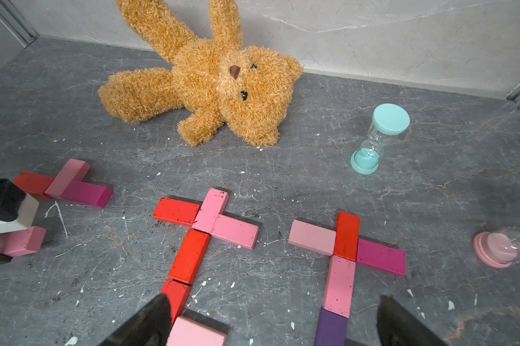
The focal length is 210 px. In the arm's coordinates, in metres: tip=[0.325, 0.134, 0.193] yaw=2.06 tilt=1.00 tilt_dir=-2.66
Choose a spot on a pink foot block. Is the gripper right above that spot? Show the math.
Pink foot block: pixel (313, 237)
Where the gripper would land: (277, 313)
Offset right in the picture: about 0.048 m
Offset up in the picture: about 0.082 m
Picture right, in the arm's axes = (cos(yaw), sin(yaw)) = (cos(2.06), sin(2.06)) = (-0.470, 0.883)
Picture up, in the arm's axes = (-sin(yaw), cos(yaw)) = (-0.883, -0.470)
Move = offset right * picture right + offset up * picture up = 0.048 * (-0.470, 0.883) + 0.082 * (-0.883, -0.470) = (-0.095, 0.004) m
New position = tip + move = (0.325, 0.134) + (-0.095, 0.004) = (0.230, 0.138) m
Length of the move = sqrt((-0.095)^2 + 0.004^2) = 0.095 m
Lined up (within 0.02 m)? 0.095 >= 0.02, so no
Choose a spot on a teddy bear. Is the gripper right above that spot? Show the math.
Teddy bear: pixel (232, 84)
Where the gripper would land: (277, 313)
Offset right in the picture: about -0.064 m
Offset up in the picture: about 0.262 m
Picture right, in the arm's axes = (cos(yaw), sin(yaw)) = (cos(2.06), sin(2.06)) = (-0.470, 0.883)
Picture up, in the arm's axes = (-sin(yaw), cos(yaw)) = (-0.883, -0.470)
Move = offset right * picture right + offset up * picture up = -0.064 * (-0.470, 0.883) + 0.262 * (-0.883, -0.470) = (-0.201, -0.180) m
New position = tip + move = (0.325, 0.134) + (-0.201, -0.180) = (0.124, -0.046) m
Length of the move = sqrt((-0.201)^2 + (-0.180)^2) = 0.270 m
Lined up (within 0.02 m)? 0.270 >= 0.02, so no
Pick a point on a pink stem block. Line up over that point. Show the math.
Pink stem block: pixel (235, 231)
Where the gripper would land: (277, 313)
Offset right in the picture: about -0.057 m
Offset up in the picture: about 0.090 m
Picture right, in the arm's axes = (cos(yaw), sin(yaw)) = (cos(2.06), sin(2.06)) = (-0.470, 0.883)
Picture up, in the arm's axes = (-sin(yaw), cos(yaw)) = (-0.883, -0.470)
Move = offset right * picture right + offset up * picture up = -0.057 * (-0.470, 0.883) + 0.090 * (-0.883, -0.470) = (-0.053, -0.093) m
New position = tip + move = (0.325, 0.134) + (-0.053, -0.093) = (0.272, 0.041) m
Length of the move = sqrt((-0.053)^2 + (-0.093)^2) = 0.107 m
Lined up to begin with (within 0.02 m)? 0.107 >= 0.02, so no
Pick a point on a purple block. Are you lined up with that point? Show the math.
Purple block: pixel (332, 325)
Where the gripper would land: (277, 313)
Offset right in the picture: about 0.062 m
Offset up in the picture: about -0.011 m
Picture right, in the arm's axes = (cos(yaw), sin(yaw)) = (cos(2.06), sin(2.06)) = (-0.470, 0.883)
Picture up, in the arm's axes = (-sin(yaw), cos(yaw)) = (-0.883, -0.470)
Move = offset right * picture right + offset up * picture up = 0.062 * (-0.470, 0.883) + (-0.011) * (-0.883, -0.470) = (-0.019, 0.060) m
New position = tip + move = (0.325, 0.134) + (-0.019, 0.060) = (0.306, 0.194) m
Length of the move = sqrt((-0.019)^2 + 0.060^2) = 0.063 m
Lined up (within 0.02 m)? 0.063 >= 0.02, so no
